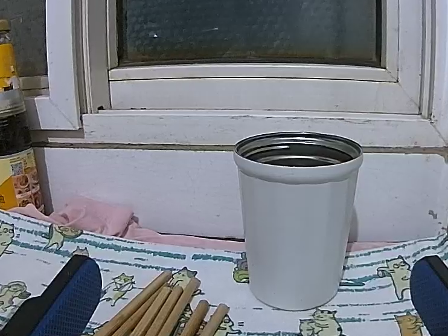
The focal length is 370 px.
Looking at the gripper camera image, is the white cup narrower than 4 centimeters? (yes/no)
no
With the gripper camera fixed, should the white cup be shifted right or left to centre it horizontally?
left
